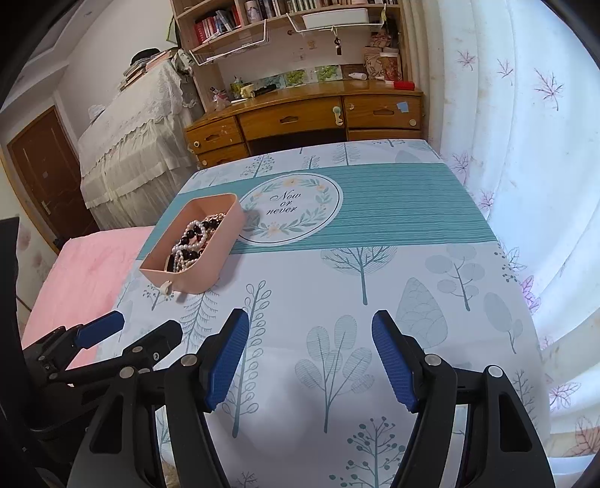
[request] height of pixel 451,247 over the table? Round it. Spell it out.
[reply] zero centimetres
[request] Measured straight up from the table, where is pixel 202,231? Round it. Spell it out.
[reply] three centimetres
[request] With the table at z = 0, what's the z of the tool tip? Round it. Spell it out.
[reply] eleven centimetres
